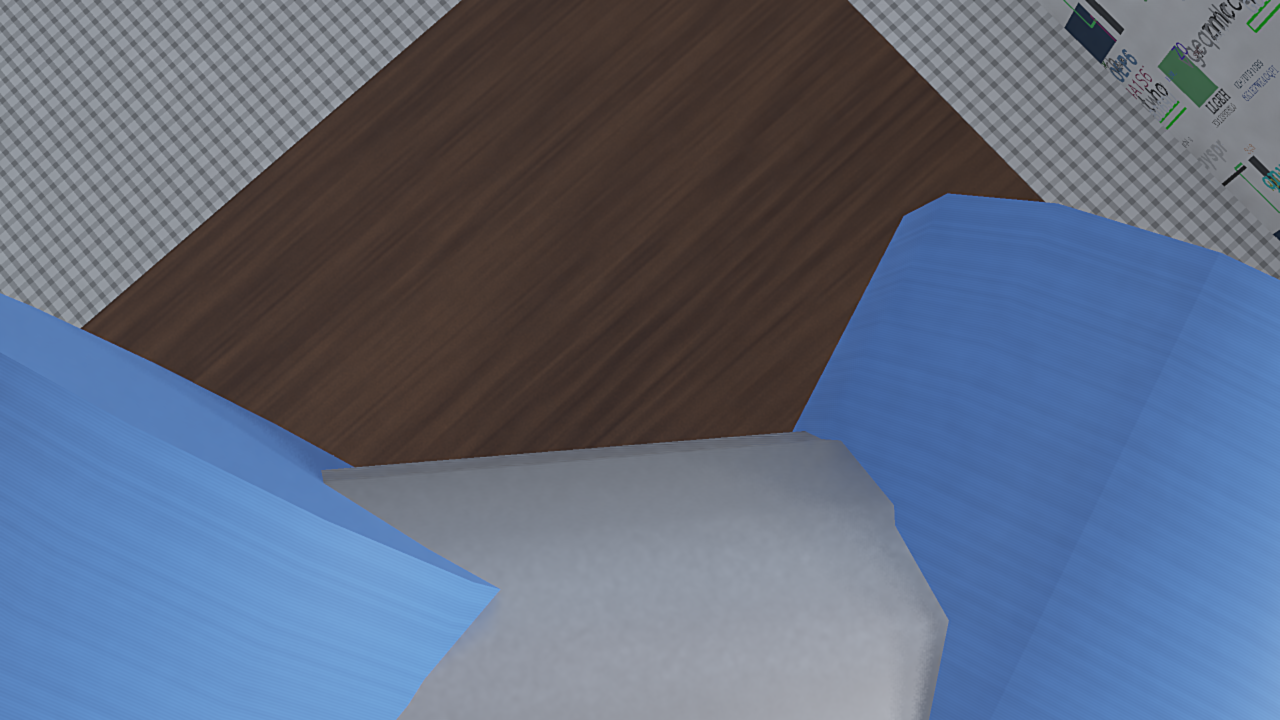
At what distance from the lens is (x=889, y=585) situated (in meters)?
0.186

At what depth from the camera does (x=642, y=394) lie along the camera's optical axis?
0.599 meters

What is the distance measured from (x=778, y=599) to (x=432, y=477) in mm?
51

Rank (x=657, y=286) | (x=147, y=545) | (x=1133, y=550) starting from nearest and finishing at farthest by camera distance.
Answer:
(x=147, y=545) → (x=1133, y=550) → (x=657, y=286)

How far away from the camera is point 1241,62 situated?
3.380 feet

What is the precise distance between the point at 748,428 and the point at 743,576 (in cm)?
41.1

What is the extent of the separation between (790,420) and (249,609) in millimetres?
452

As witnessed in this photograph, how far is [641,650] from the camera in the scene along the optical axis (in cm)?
17.5

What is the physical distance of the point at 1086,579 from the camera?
0.585 feet

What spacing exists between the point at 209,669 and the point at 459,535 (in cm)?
4.0

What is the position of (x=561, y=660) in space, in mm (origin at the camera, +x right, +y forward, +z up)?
(-10, 173, -37)

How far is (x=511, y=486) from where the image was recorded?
0.194 metres

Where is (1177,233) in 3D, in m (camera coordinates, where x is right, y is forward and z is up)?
(0.454, 1.190, 0.107)

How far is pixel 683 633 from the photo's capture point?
178mm

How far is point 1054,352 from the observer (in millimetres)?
189

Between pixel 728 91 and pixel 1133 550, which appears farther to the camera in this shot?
pixel 728 91

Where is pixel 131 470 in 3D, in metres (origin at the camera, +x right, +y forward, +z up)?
(-0.054, 0.148, -0.012)

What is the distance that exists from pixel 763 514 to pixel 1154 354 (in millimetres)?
55

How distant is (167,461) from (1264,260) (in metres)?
1.183

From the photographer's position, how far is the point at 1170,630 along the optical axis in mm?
176

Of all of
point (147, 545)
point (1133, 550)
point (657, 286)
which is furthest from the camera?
point (657, 286)

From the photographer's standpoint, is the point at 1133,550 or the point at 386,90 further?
the point at 386,90
